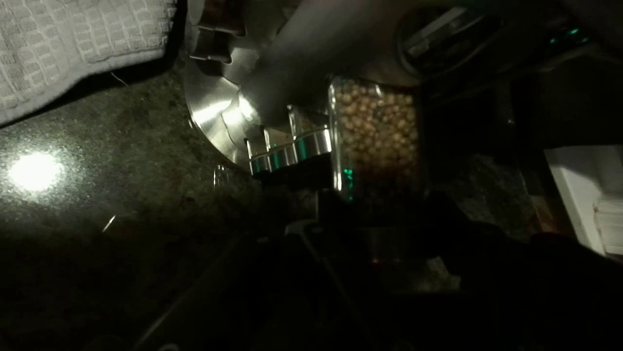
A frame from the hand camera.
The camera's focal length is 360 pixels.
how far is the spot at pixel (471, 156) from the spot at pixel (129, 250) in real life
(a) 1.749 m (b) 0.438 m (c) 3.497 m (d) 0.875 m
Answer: (b) 0.438 m
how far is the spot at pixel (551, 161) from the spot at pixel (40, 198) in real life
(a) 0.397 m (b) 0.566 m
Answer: (b) 0.566 m
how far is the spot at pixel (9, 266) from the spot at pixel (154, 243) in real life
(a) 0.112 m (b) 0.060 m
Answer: (a) 0.112 m
